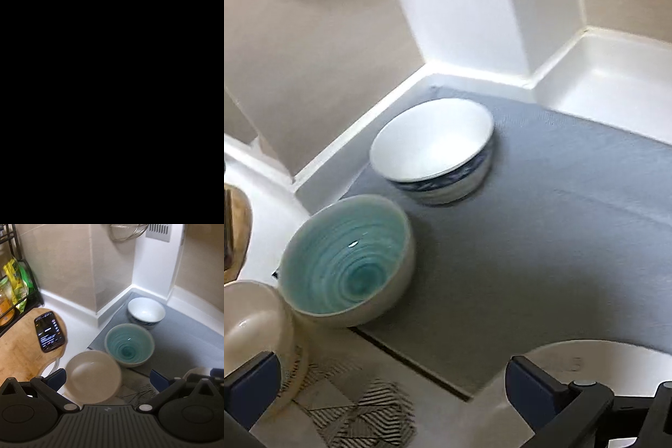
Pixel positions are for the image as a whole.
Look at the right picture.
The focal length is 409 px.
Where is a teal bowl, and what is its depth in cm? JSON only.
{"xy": [349, 265], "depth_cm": 38.1}
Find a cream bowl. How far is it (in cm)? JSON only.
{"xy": [246, 325], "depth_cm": 37.9}
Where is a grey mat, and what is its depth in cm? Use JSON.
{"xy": [614, 238], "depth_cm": 28.6}
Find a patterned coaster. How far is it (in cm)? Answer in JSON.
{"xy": [365, 411], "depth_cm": 29.4}
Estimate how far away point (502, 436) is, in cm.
23.4
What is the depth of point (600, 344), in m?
0.227
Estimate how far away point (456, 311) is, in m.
0.312
